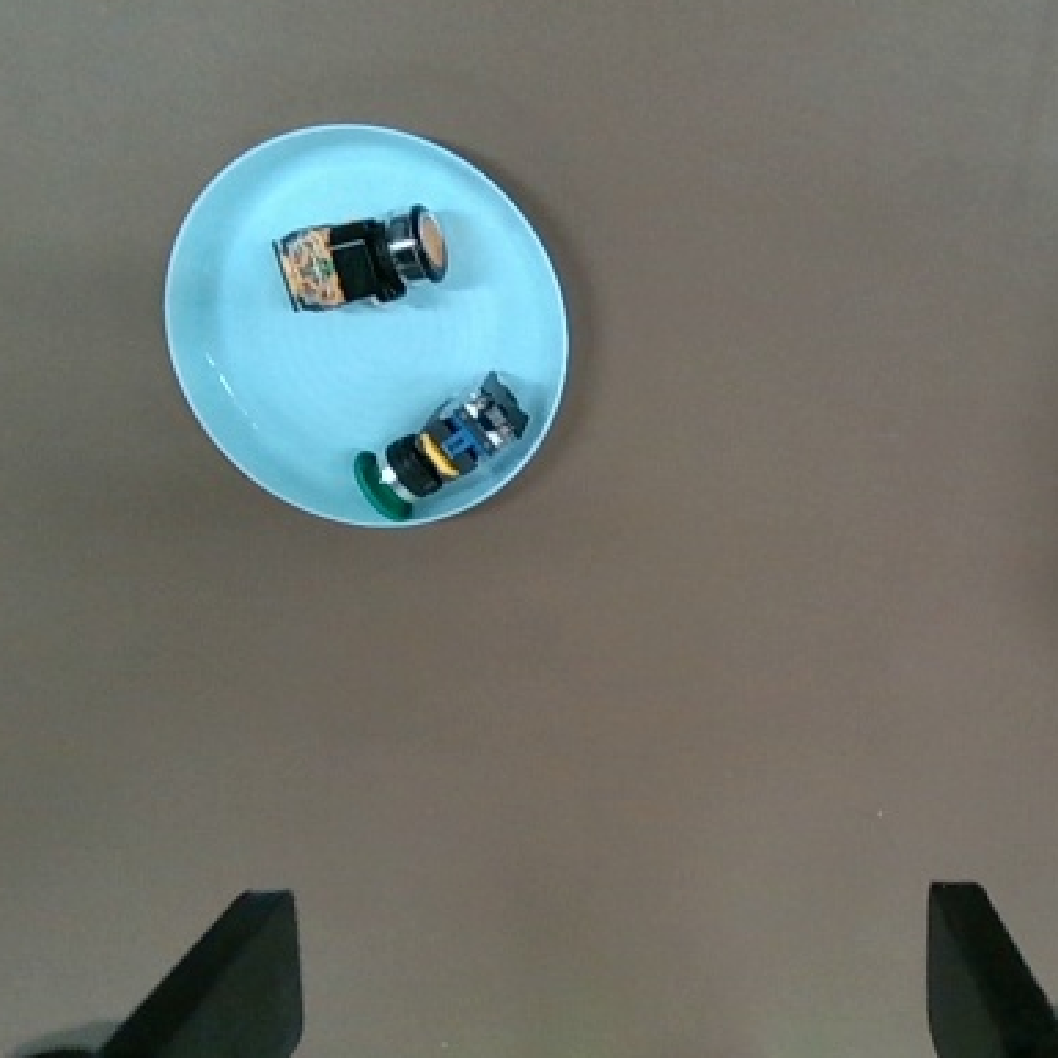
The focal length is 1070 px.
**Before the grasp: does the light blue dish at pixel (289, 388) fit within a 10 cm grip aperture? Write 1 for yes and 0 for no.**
0

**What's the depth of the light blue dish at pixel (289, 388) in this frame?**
The camera is separated from the light blue dish at pixel (289, 388) by 0.516 m.

